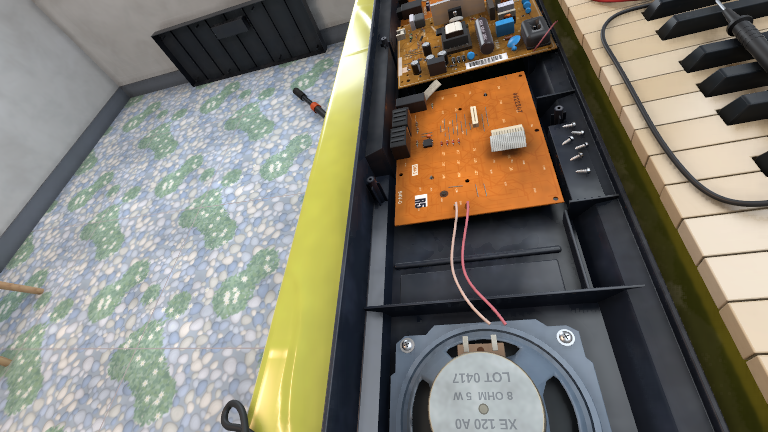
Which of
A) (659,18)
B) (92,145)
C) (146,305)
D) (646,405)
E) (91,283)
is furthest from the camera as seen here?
(92,145)

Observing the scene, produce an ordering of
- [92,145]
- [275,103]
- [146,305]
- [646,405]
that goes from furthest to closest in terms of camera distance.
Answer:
[92,145], [275,103], [146,305], [646,405]

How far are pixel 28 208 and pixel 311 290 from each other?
2412mm

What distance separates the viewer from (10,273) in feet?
5.788

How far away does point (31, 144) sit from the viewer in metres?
1.979

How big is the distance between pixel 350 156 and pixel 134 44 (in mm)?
2532

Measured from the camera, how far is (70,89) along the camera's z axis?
7.202ft

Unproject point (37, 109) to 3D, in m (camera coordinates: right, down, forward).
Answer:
(-1.896, -0.583, 2.023)

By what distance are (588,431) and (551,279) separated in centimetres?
9.2

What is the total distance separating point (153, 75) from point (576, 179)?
282.2 centimetres

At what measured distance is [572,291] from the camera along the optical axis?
22.6 centimetres

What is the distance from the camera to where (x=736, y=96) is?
0.224 meters

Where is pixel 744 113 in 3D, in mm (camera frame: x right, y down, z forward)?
(204, -58, 210)

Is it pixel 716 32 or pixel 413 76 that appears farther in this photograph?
pixel 413 76

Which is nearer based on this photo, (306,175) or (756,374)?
(756,374)

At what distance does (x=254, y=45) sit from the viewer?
2119 mm

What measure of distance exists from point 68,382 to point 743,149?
5.838ft

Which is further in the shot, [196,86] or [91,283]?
[196,86]

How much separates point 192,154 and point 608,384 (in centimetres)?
204.3

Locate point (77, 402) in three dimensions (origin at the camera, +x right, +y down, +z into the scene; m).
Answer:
(-1.006, 0.612, 1.213)

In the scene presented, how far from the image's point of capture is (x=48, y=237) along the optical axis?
1845mm

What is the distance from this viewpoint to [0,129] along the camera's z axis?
1.860 metres

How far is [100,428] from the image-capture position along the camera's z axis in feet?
3.711
